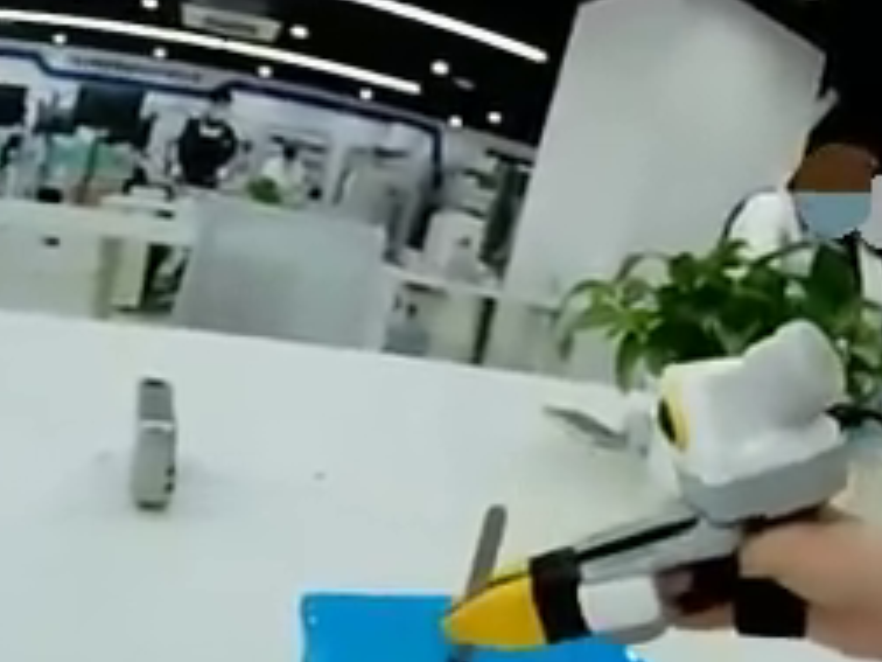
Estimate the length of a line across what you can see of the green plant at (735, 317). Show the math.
Physical size ≈ 38.3 cm
Opposite edges: (566, 305), (880, 328)
Apparent size = √((880 − 566)² + (328 − 305)²) = 315 px
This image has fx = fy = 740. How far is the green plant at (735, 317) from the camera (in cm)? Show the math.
Distance from the camera = focal length × physical size / apparent size = 740 × 38.3 / 315 = 90.0 cm
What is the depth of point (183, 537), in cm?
47.0
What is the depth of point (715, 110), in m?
3.175
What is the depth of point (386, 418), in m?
0.873
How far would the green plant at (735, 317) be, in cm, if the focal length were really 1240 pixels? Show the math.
Distance from the camera = focal length × physical size / apparent size = 1240 × 38.3 / 315 = 150.8 cm
